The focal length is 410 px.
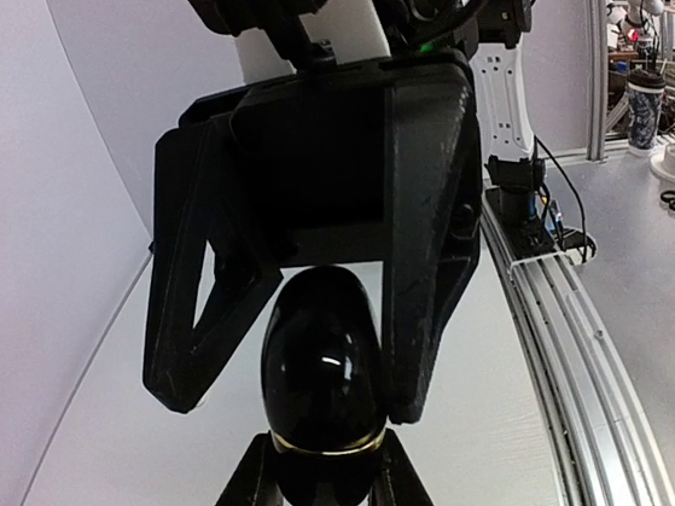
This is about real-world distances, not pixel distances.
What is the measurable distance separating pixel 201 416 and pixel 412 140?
0.527 meters

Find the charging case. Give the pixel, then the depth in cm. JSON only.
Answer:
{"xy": [324, 368], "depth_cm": 7.1}

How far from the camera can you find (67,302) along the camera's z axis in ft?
2.088

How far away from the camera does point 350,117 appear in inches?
4.45

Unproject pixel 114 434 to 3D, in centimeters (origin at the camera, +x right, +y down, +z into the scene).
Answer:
(-32.6, 27.0, 50.4)

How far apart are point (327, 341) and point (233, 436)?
476mm

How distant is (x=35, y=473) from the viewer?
1.534 ft

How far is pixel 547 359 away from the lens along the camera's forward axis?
17.79 inches

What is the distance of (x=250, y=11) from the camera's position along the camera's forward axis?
0.293ft

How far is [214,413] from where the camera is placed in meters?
0.511

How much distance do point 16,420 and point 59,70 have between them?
0.663 meters

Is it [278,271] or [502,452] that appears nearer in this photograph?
[278,271]

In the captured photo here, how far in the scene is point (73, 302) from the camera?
65.2 centimetres

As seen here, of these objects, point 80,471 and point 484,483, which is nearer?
point 484,483

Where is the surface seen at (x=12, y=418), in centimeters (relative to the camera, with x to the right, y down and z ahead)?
(-49.8, 26.2, 46.1)

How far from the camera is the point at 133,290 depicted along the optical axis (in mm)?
790

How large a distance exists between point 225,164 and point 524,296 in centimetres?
52.1

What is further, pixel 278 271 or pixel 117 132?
pixel 117 132
